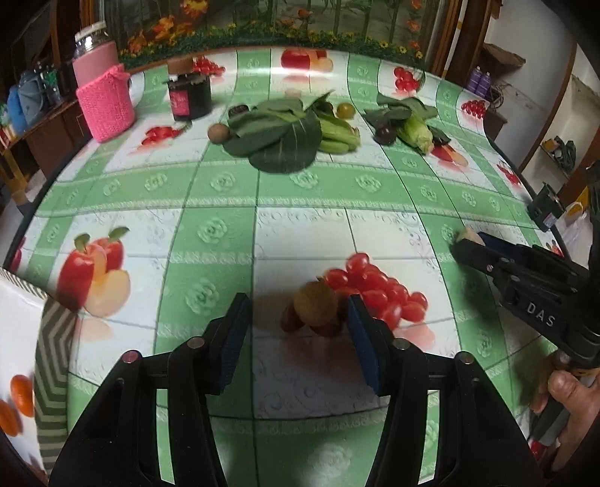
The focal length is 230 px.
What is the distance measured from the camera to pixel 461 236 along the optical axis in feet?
0.51

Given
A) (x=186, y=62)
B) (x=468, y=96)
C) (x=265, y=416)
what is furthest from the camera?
(x=468, y=96)

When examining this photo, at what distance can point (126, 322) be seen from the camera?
11.0 cm

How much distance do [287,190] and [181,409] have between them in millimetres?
165

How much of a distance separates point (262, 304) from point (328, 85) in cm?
37.7

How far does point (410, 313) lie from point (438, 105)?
450 mm

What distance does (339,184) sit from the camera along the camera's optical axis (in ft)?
0.63

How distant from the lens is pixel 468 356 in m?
0.06

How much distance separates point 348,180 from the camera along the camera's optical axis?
0.20 meters

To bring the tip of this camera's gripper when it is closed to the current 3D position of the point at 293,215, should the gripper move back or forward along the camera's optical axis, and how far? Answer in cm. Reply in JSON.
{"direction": "forward", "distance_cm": 3.7}

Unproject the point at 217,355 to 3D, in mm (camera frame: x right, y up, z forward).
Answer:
(-28, -39, 71)

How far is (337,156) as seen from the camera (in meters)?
0.22

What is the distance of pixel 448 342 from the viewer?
4.75 inches

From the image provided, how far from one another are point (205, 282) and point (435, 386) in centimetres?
13.1

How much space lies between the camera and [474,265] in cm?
13.5

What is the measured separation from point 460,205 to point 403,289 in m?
0.14

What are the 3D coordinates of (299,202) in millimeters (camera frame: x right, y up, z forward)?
(2, 33, 176)

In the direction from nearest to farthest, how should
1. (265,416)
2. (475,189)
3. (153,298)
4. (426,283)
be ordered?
(265,416) < (153,298) < (426,283) < (475,189)

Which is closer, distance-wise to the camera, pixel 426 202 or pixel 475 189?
pixel 426 202

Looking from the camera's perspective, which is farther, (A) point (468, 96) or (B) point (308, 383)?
(A) point (468, 96)

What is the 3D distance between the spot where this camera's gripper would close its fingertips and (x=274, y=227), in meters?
0.06

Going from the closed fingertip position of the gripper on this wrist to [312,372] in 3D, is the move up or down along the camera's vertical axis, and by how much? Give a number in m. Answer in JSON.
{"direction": "down", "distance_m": 0.033}

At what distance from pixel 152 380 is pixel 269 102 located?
25.4 cm

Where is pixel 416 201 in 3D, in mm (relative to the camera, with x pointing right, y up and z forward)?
(111, 40, 193)

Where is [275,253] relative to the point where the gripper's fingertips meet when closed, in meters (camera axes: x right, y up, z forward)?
(-0.014, 0.029, 0.018)

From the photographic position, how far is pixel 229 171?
19.1cm

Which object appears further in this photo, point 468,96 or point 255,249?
point 468,96
